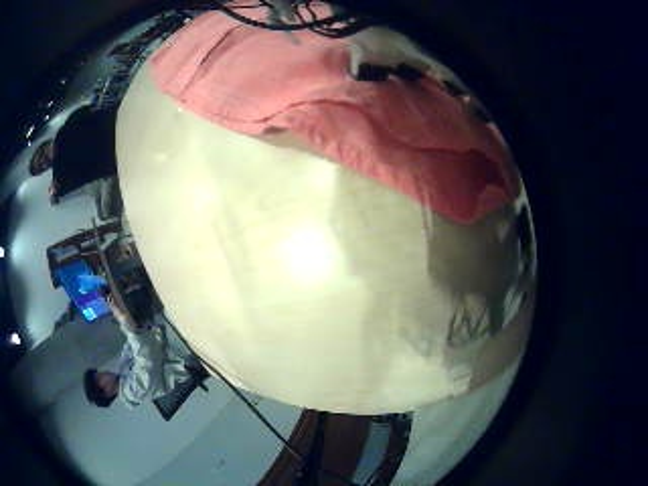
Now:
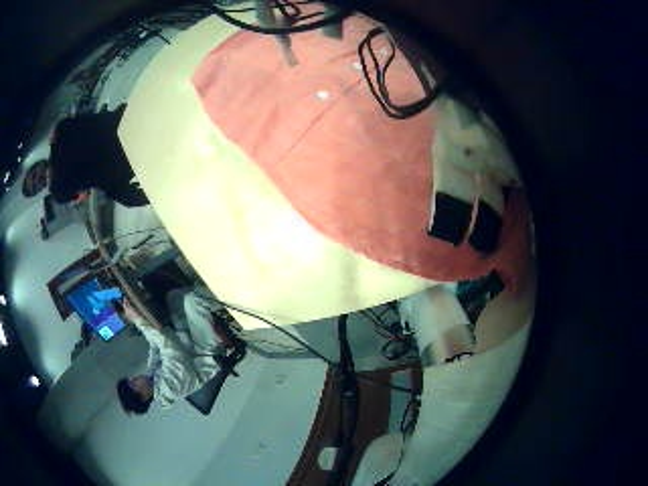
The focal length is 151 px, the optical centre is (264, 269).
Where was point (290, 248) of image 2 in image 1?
[266, 330]
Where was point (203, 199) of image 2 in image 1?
[156, 211]
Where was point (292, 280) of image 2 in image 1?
[263, 366]
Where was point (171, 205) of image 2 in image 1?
[133, 209]
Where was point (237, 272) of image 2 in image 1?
[194, 323]
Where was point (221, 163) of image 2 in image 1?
[178, 155]
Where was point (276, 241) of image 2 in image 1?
[243, 312]
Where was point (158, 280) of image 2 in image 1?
hidden
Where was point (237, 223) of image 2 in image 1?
[191, 262]
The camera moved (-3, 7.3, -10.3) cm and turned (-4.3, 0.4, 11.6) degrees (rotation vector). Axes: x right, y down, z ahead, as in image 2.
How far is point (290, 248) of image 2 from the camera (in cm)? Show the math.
Match in image 1: (266, 330)
Lens distortion: small
Without the rotation = (266, 330) rotated by (4.3, -0.4, -11.6) degrees = (276, 316)
Parallax in y = 316 − 248 = 68 px
Pixels from centre = 316 − 269 = 47 px
Depth = (focal length × move down − pixels from centre × move ahead) / parallax = (151 × 7.3 − 47 × (-10.3)) / 68 = (1102.3 − (-484.1)) / 68 = 1586.4 / 68 = 23.3 cm
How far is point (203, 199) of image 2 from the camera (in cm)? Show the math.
Match in image 1: (156, 211)
Lens distortion: too large to triangulate
Estimated depth ≈ 24.4 cm
